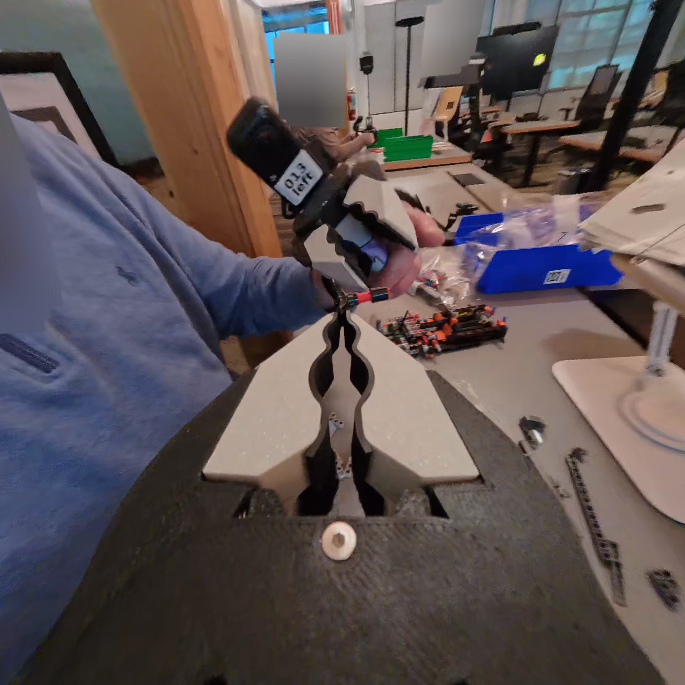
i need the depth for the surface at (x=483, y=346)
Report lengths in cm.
Its depth is about 49.4 centimetres.
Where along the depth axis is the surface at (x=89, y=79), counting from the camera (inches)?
Roughly 95.0 inches.
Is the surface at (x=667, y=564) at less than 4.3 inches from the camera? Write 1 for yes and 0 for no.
0
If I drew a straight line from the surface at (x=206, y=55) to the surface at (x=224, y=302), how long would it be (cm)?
I get 48.2 centimetres.
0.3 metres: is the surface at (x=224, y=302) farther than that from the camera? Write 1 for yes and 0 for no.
1
